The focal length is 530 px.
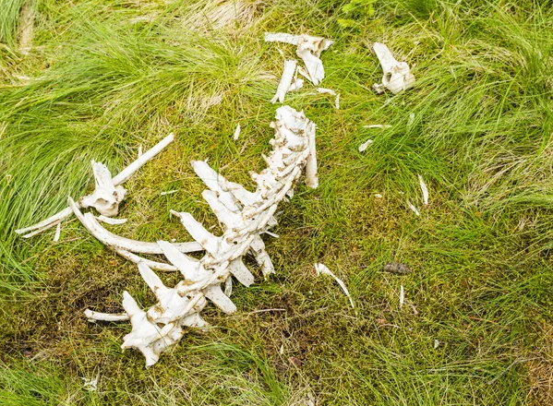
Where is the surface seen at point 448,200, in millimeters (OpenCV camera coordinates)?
(801, -11, 2489)

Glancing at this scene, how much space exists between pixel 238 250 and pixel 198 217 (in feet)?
1.35

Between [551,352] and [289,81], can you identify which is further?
[289,81]

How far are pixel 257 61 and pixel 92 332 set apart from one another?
1.56m

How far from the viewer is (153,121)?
107 inches

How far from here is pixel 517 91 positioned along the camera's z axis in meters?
2.53

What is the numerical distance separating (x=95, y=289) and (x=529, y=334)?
6.28ft

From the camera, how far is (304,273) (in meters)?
2.43

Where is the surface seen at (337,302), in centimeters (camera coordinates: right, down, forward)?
(27, 44, 236)

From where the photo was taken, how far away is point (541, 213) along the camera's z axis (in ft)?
7.92

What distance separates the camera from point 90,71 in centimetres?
276

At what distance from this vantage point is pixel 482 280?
2.35m

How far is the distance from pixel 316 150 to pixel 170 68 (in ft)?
2.88

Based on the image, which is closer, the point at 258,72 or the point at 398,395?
the point at 398,395

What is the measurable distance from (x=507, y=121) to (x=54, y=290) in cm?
225

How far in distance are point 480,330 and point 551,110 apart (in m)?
1.08

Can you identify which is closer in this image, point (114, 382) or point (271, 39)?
point (114, 382)

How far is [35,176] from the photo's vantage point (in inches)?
102

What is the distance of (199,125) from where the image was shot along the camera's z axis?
2.70 metres

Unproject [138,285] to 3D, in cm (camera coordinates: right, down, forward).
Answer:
(-63, 38, 243)

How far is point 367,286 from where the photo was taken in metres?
2.38
